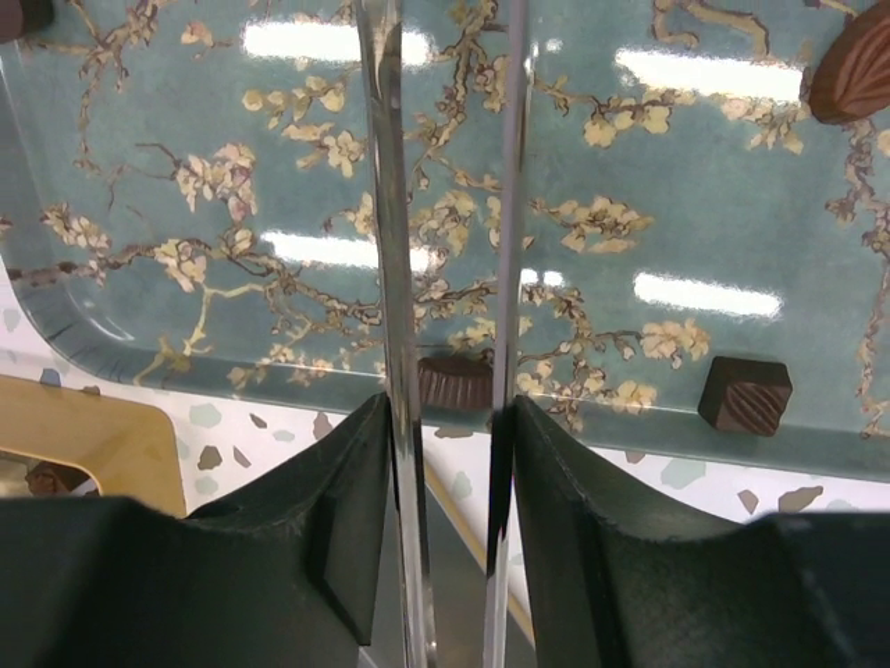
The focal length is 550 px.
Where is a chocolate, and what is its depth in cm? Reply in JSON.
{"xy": [746, 395], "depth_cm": 19.8}
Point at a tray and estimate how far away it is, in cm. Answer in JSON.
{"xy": [189, 249], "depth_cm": 23.5}
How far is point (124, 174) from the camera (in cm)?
22.7
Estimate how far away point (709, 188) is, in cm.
18.5
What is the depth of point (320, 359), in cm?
24.7
